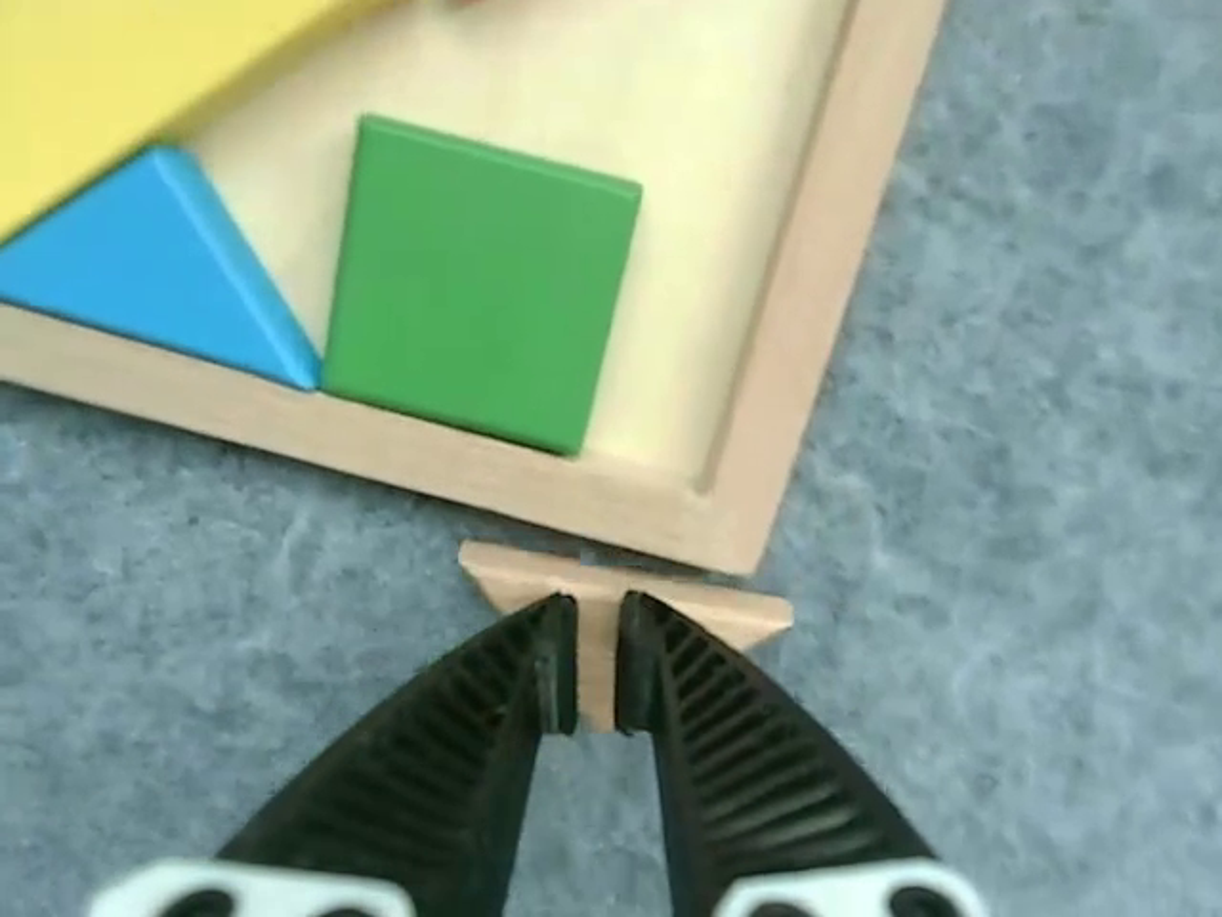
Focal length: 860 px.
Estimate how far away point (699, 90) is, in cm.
10.6
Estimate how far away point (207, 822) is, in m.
0.142
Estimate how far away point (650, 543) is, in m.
0.117
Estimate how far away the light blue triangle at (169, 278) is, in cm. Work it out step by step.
Real size: about 2.3 cm
Endpoints: (151, 341), (201, 169)
Apparent size = sqrt((201 - 151)^2 + (341 - 169)^2) = 179 px
Distance from the camera = focal length * real size / apparent size = 860 * 2.3 / 179 = 11.1 cm
